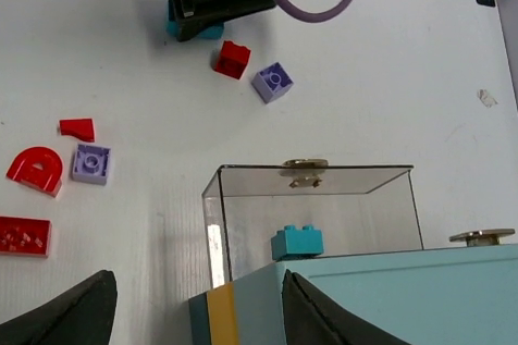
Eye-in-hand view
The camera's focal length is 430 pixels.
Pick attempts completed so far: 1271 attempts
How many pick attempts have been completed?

1271 attempts

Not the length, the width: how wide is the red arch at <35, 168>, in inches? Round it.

about 2 inches

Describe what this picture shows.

A gripper's dark fingers reach over a white surface with scattered toy bricks and a clear-sided box that has a teal brick inside.

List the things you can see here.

Red, purple and teal toy bricks, a red arch, a clear-sided box with a metal knob, a light blue panel and dark gripper fingers.

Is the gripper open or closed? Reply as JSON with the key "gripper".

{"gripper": "open"}

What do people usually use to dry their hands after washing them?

A towel

